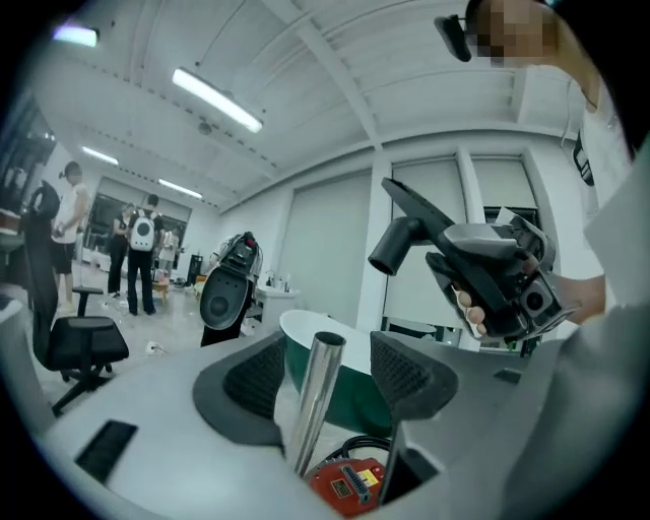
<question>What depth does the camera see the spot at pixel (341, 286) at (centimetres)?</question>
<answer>Somewhere near 180.6cm.</answer>
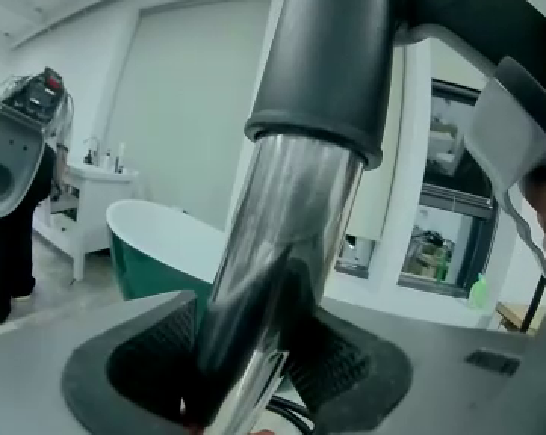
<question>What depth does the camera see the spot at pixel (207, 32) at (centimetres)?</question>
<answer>Somewhere near 153.8cm.</answer>
